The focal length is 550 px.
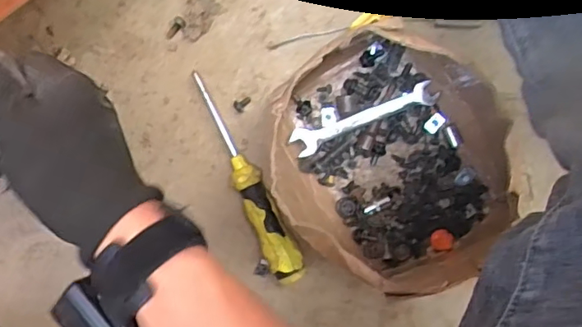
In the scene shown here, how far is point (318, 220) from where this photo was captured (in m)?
0.48

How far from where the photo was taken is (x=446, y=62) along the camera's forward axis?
0.46m

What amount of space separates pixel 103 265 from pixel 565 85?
9.69 inches

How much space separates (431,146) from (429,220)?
0.215 feet

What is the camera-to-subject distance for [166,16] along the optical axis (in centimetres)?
50.4

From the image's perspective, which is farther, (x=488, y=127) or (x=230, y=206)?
(x=230, y=206)

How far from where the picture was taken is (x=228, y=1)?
1.640 feet

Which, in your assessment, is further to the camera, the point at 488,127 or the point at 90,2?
the point at 90,2

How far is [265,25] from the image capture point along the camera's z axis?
499mm

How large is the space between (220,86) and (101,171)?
233 mm

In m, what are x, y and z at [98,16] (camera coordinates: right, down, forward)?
(-0.178, -0.137, 0.511)

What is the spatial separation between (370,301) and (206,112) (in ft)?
0.76

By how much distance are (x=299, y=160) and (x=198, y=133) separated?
0.10m

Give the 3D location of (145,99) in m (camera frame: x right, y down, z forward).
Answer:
(-0.134, -0.059, 0.508)

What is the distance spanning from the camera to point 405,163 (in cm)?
48.9

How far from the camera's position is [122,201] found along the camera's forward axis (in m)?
0.28

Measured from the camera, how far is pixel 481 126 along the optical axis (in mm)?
463

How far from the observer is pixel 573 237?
0.769ft

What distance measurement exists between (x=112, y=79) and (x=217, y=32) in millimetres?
107

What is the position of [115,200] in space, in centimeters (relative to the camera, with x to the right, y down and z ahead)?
(-8.9, 1.9, 28.1)
